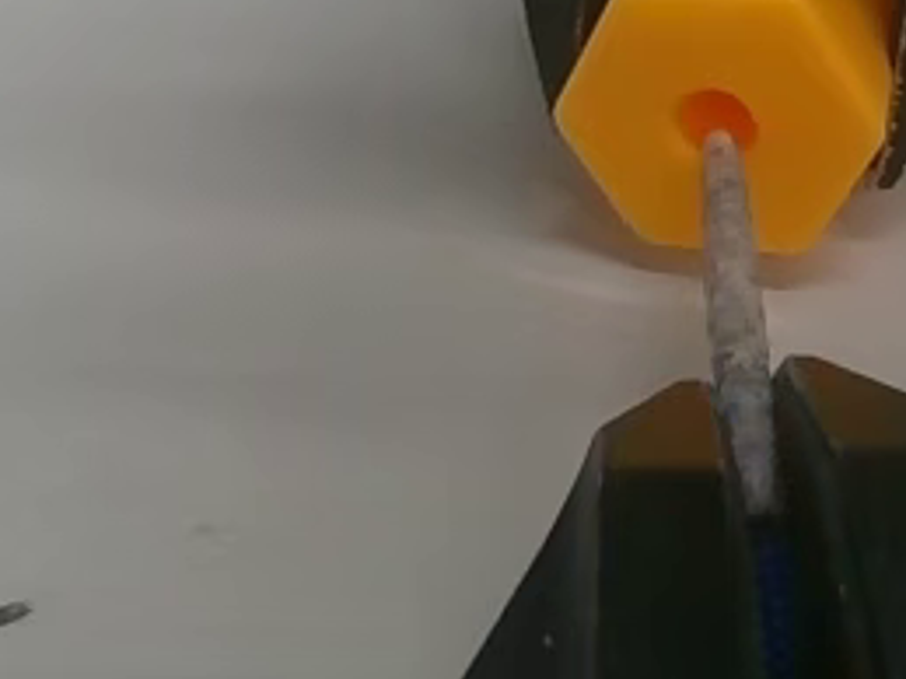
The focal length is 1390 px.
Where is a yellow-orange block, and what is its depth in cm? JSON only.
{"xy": [746, 26], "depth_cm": 12.2}
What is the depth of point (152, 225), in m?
0.144
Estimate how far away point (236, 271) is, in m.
0.139
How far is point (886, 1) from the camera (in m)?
0.137
